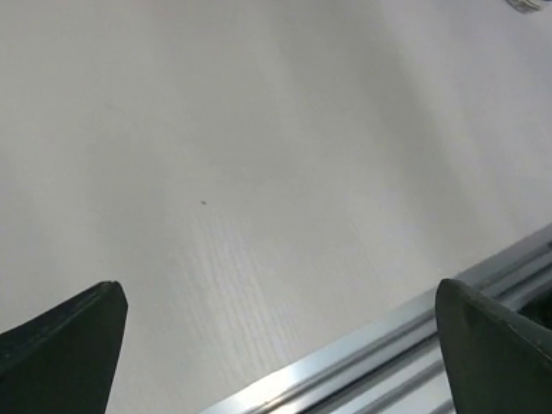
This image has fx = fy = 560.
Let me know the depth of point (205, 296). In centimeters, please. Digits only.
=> 35.0
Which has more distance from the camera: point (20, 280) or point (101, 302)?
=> point (20, 280)
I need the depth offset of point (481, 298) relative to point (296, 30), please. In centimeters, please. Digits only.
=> -29.9
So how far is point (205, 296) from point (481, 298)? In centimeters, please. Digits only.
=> 24.7
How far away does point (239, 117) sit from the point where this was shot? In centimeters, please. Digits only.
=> 38.7
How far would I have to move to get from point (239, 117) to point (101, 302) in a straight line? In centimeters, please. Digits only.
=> 26.9
